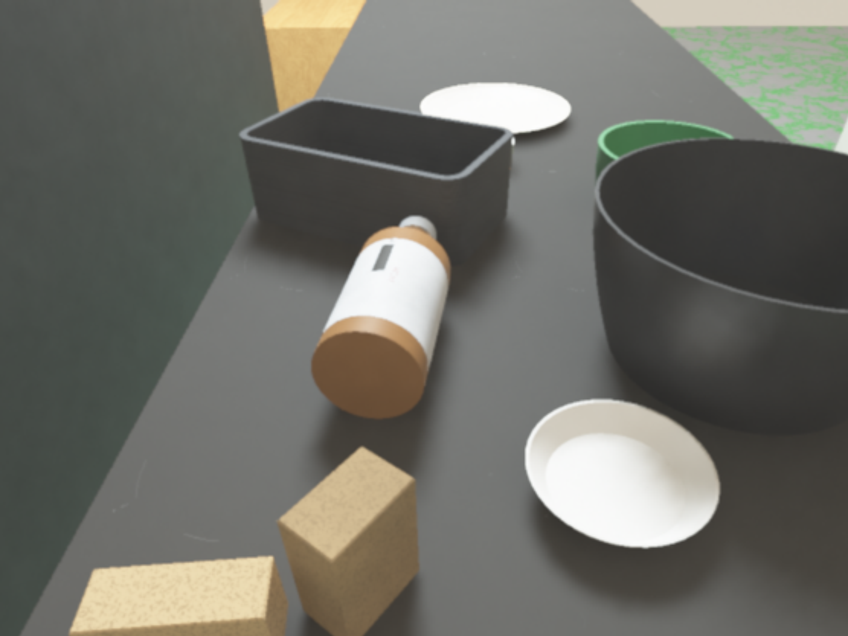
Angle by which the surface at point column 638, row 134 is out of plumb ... 3 degrees
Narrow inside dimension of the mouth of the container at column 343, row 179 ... 11.2 cm
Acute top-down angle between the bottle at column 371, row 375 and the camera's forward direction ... 10 degrees
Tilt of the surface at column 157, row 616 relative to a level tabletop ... 1 degree
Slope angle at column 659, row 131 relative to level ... 88 degrees
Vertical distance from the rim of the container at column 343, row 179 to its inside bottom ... 7.0 cm
